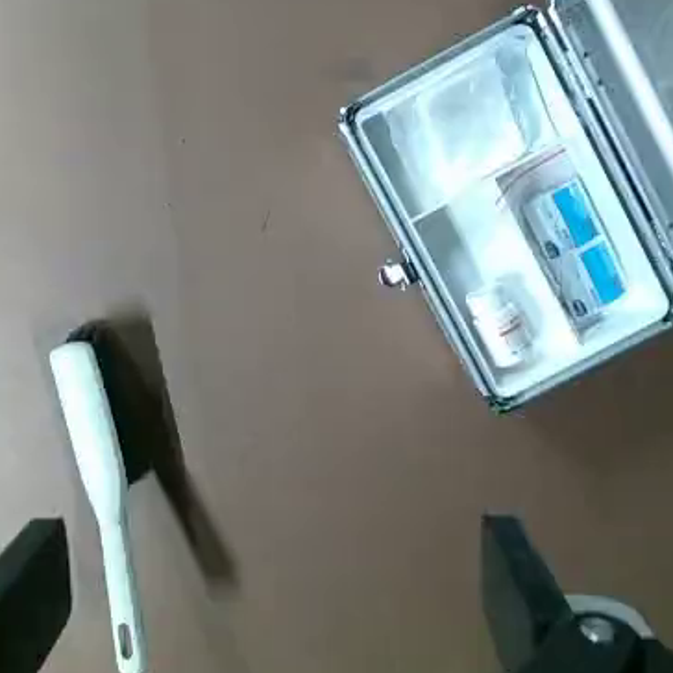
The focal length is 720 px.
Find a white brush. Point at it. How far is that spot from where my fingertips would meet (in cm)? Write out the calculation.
Where the fingertips would meet: at (281, 524), depth ~ 15.6 cm
White brush: at (73, 361), depth ~ 60.1 cm
Forward = object depth - fingertip depth = 60.1 - 15.6 = 44.5 cm
Right of the fingertips ~ -19.9 cm
Down from the fingertips ~ 2.0 cm
Total distance = sqrt(forward**2 + right**2 + down**2) = sqrt(44.5**2 + (-19.9)**2 + 2.0**2) = 48.8 cm
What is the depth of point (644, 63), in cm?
47.9
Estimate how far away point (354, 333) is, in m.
0.632
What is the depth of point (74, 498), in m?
0.659
